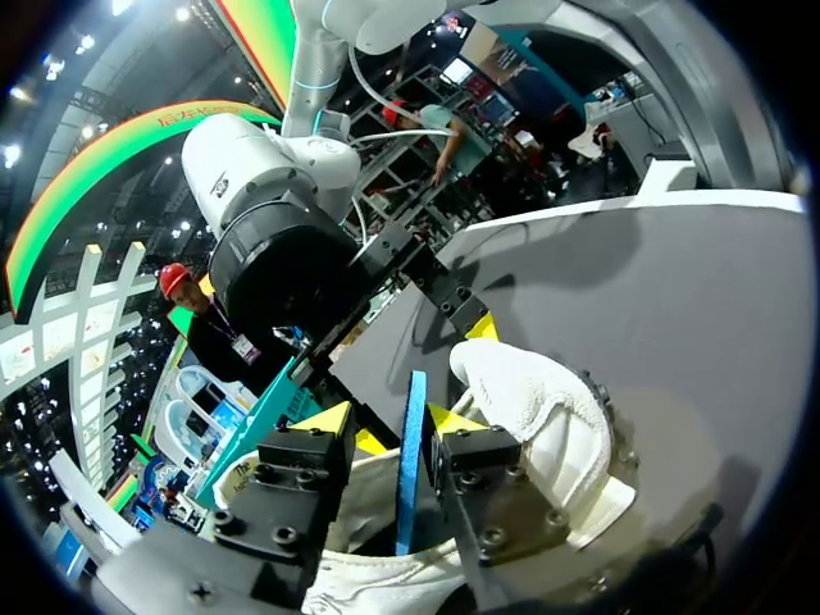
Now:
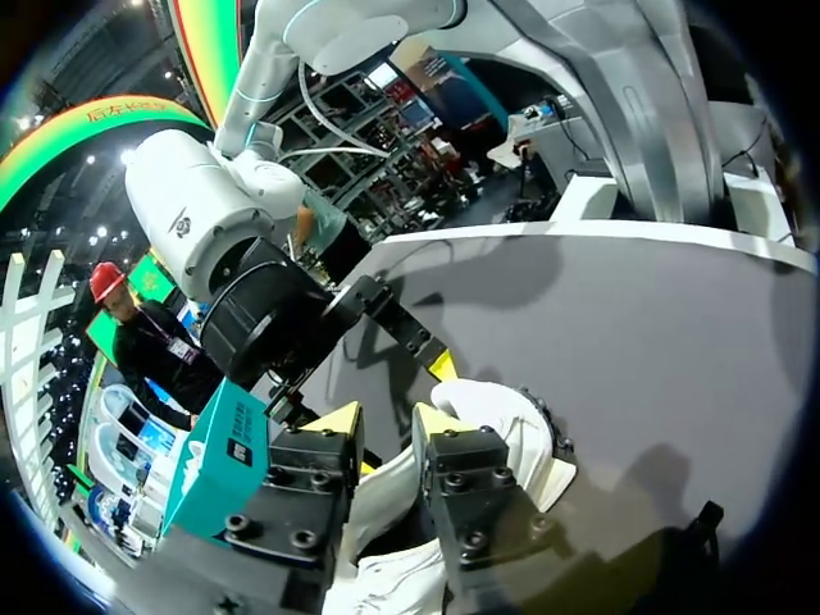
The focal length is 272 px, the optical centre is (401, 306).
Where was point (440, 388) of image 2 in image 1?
[457, 349]
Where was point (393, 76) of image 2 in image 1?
[468, 71]
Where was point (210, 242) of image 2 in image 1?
[244, 199]
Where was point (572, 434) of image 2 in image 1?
[637, 446]
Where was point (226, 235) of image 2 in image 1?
[259, 192]
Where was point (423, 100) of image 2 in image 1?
[501, 94]
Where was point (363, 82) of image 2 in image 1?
[437, 77]
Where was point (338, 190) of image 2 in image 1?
[422, 183]
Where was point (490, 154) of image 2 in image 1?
[571, 144]
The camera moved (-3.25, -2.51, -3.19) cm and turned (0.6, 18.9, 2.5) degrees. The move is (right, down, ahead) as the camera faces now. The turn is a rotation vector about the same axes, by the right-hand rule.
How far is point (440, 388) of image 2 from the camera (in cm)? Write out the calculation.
Same point in image 1: (457, 349)
Lens distortion: small
Without the rotation = (457, 349) rotated by (-0.6, -18.9, -2.5) degrees = (368, 351)
Disparity in x = 368 - 440 = -72 px
Pixels from centre = 368 - 401 = -33 px
Depth = (focal length · move right - pixels from centre · move ahead) / disparity = (272 · (-3.25) - (-33) · (-3.19)) / (-72) = (-884 - 105.27) / (-72) = -989.27 / (-72) = 13.7 cm
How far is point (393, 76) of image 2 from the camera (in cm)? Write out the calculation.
Same point in image 1: (468, 71)
Lens distortion: too large to triangulate
Depth by eye ≈ 292.5 cm
